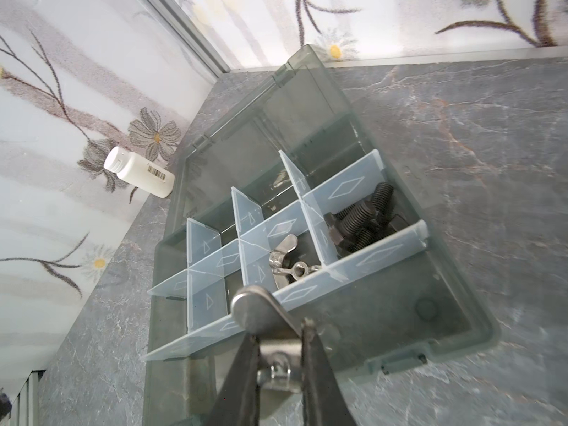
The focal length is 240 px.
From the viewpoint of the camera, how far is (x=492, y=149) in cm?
19.8

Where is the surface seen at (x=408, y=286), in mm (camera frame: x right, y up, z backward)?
(99, -54, -195)

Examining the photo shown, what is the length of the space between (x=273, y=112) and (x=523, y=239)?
31.4 centimetres

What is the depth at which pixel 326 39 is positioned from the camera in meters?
0.347

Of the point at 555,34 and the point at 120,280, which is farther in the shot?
the point at 120,280

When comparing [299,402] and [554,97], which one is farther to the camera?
[554,97]

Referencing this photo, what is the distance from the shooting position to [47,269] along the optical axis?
0.467m

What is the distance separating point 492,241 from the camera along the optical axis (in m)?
0.179

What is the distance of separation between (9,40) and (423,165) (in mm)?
589

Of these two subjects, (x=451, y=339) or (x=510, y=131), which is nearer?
(x=451, y=339)

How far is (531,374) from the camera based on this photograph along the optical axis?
14.8cm

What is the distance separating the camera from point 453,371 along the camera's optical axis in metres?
0.167

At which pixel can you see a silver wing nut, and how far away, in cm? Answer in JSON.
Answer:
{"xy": [255, 310], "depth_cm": 8.4}

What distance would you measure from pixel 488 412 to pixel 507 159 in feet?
0.544

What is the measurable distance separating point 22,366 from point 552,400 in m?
0.788

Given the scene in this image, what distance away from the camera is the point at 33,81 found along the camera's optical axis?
1.235 feet

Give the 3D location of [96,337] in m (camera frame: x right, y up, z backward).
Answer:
(-0.329, -0.204, -0.423)

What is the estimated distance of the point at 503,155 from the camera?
0.193 m

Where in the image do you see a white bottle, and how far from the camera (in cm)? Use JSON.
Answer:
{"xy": [141, 171], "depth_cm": 41.0}
